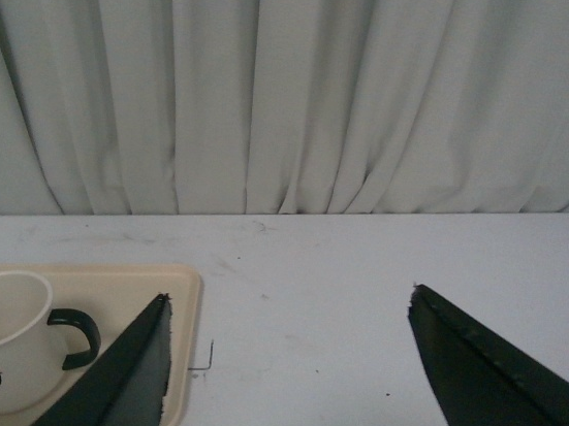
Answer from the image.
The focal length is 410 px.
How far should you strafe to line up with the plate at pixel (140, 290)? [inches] left 5 inches
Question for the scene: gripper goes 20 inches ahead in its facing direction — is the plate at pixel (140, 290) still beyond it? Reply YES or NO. NO
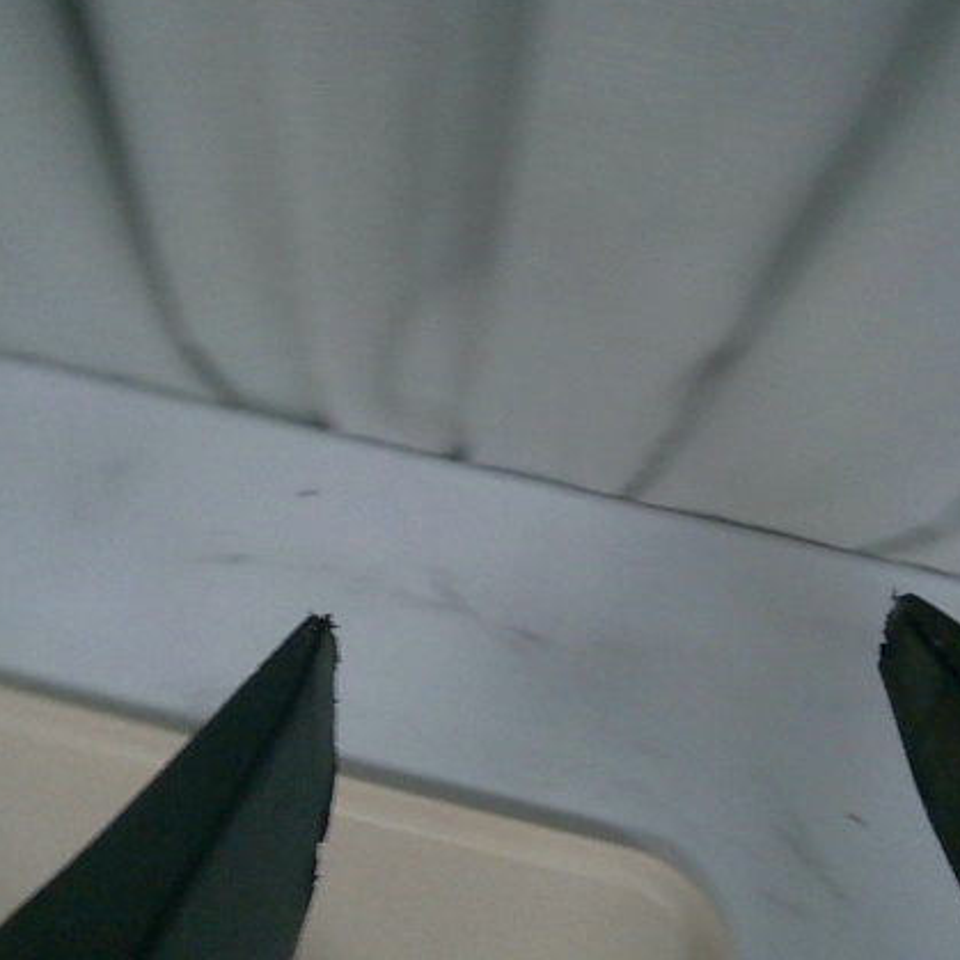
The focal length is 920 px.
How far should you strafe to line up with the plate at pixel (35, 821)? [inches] left 6 inches
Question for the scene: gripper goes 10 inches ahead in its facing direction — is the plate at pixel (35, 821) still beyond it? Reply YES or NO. NO
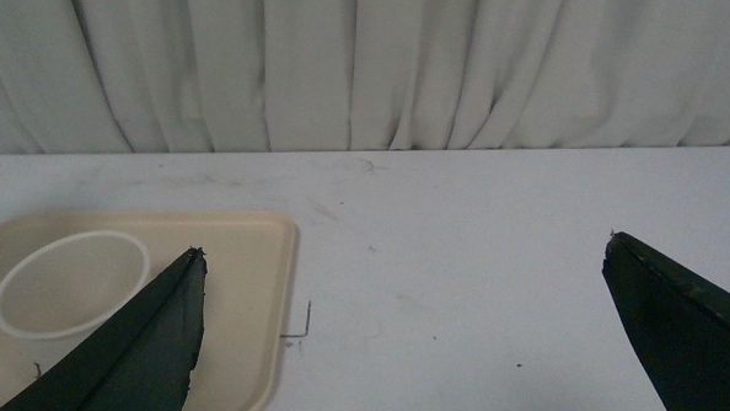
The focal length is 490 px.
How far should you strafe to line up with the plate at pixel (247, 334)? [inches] left 3 inches
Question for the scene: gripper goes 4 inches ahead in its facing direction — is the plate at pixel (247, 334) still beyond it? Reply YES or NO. YES
